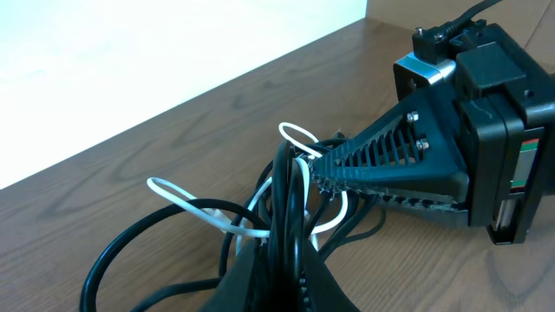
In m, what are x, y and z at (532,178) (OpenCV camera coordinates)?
(0.096, 0.008, 0.106)

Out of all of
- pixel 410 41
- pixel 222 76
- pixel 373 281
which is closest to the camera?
pixel 373 281

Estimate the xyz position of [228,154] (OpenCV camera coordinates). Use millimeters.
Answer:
(-80, -3, 444)

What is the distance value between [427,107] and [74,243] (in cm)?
40.5

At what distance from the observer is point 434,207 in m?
0.14

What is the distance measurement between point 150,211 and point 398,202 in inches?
12.93

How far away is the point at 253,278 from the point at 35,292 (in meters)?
0.36

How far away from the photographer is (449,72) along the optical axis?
0.518ft

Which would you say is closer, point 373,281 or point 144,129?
point 373,281

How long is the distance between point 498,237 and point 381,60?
1.912 ft

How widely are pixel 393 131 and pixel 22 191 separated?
508 mm

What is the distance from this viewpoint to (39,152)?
16.68 inches

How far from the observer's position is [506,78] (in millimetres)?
107

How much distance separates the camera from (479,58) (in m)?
0.12

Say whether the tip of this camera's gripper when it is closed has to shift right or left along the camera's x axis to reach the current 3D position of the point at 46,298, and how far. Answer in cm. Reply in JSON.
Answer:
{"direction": "left", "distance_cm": 24.7}

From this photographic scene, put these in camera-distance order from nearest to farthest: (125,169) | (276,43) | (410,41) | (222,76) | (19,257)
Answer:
(19,257) < (125,169) < (222,76) < (276,43) < (410,41)

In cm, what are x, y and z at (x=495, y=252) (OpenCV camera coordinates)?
(24.2, 10.8, 31.1)

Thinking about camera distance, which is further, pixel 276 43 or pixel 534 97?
pixel 276 43

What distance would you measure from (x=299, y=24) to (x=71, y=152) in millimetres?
542

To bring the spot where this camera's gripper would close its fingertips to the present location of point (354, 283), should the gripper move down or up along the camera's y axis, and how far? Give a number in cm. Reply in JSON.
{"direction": "down", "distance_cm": 10.1}

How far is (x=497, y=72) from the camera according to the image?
11.1cm

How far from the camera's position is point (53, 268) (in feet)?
1.05

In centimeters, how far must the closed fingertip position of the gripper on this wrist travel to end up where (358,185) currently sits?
7.1

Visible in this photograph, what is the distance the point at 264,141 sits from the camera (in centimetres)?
46.2

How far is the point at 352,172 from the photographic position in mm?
154

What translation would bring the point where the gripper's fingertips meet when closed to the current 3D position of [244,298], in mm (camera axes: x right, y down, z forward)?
(-7, -3, -34)

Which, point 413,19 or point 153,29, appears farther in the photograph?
point 413,19
